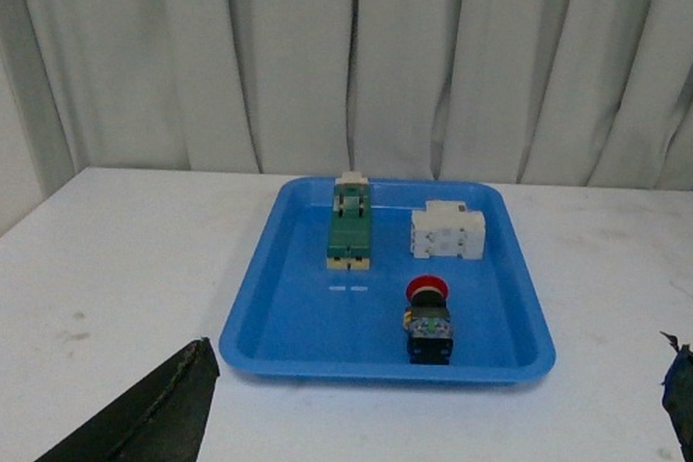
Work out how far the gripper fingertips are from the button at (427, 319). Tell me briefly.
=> 361 millimeters away.
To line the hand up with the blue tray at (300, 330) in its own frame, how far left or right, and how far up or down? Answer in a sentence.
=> Shift 81 millimeters to the left and 254 millimeters down.
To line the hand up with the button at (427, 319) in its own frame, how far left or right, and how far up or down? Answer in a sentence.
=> The sideways and vertical offset from the gripper's axis to the button at (427, 319) is 27 millimeters to the right and 224 millimeters down.
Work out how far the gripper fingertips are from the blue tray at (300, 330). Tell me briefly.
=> 404 millimeters away.
